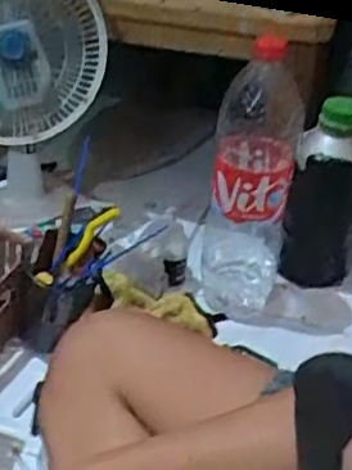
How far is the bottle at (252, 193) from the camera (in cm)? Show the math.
Edge pixels: (276, 35), (225, 313)
Physical size ≈ 31.4 cm
Apparent size = √((276 − 225)² + (313 − 35)²) = 283 px
Focal length ≈ 760 px
Depth = focal length × physical size / apparent size = 760 × 31.4 / 283 = 84.3 cm
